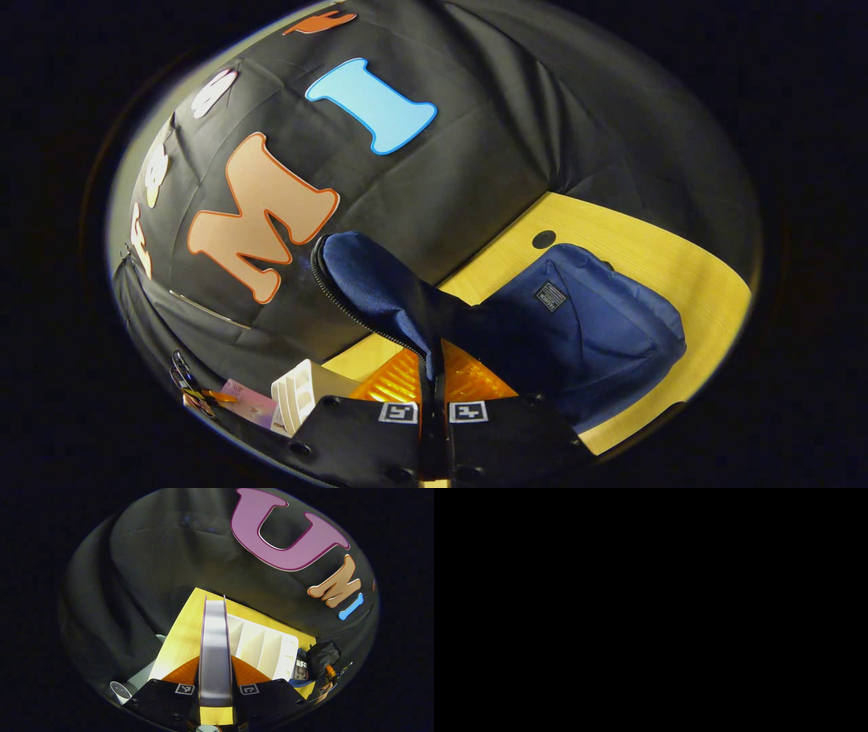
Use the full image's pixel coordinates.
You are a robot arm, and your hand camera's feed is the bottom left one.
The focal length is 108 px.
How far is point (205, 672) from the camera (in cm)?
9.2
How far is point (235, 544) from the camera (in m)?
0.201
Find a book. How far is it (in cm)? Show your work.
Location: (215, 647)
Edge pixels: (199, 652), (230, 652)
Size in pixels = 230 - 199 = 31 px
Real size ≈ 3.3 cm
Distance = focal length · real size / size in pixels = 108 · 3.3 / 31 = 11.5 cm
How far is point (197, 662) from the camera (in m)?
0.112
